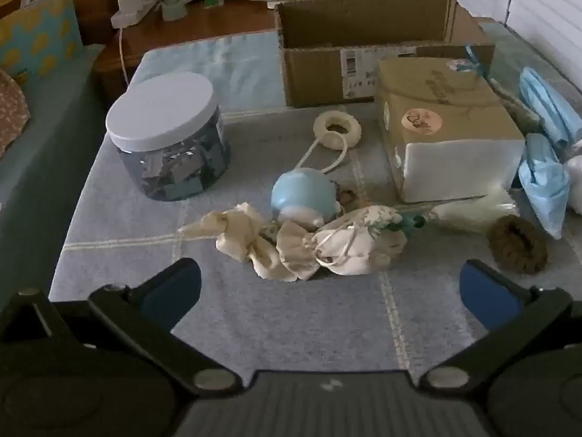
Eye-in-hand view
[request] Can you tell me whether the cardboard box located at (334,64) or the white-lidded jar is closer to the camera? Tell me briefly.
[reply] The white-lidded jar is closest.
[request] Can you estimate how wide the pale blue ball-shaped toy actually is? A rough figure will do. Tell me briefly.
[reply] 5 cm or so.
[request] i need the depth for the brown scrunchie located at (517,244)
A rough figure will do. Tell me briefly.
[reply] Looks like 25 cm.
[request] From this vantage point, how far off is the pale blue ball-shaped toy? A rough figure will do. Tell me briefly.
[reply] 26 cm.
